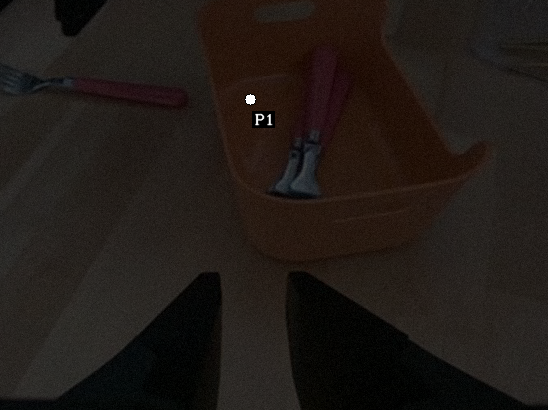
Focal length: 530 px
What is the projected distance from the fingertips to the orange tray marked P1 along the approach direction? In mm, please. around 331 millimetres
